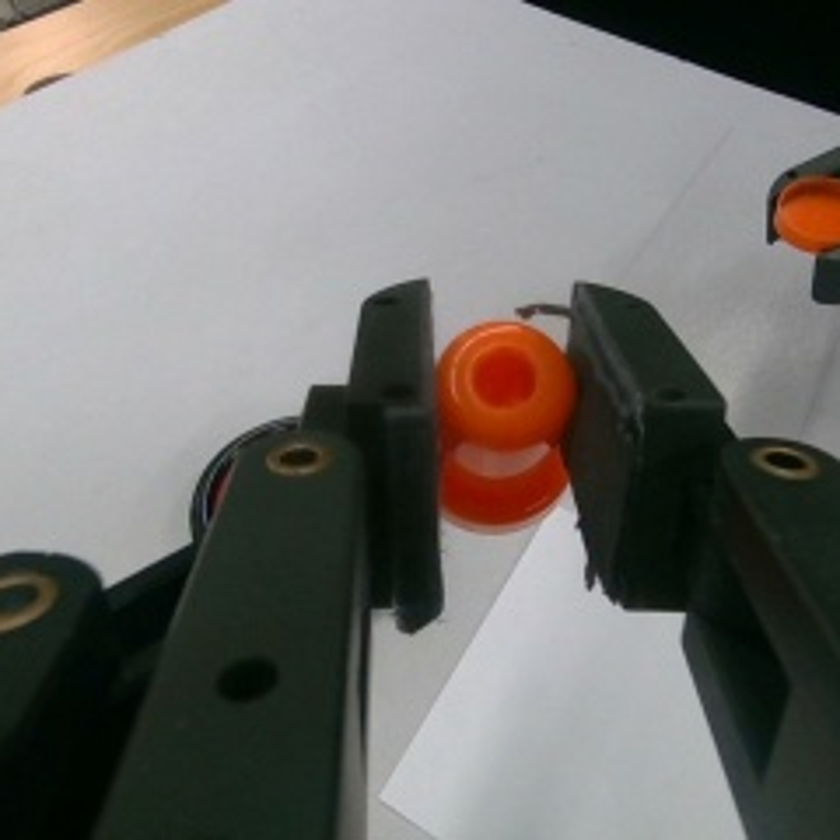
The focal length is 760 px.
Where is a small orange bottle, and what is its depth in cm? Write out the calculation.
Pixel: (505, 383)
Edge pixels: (505, 323), (505, 530)
Size in pixels = 530 - 323 = 207 px
Real size ≈ 3.0 cm
Distance = focal length * real size / size in pixels = 760 * 3.0 / 207 = 11.0 cm
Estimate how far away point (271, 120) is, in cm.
37.9
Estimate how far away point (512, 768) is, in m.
0.199
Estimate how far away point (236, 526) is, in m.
0.066
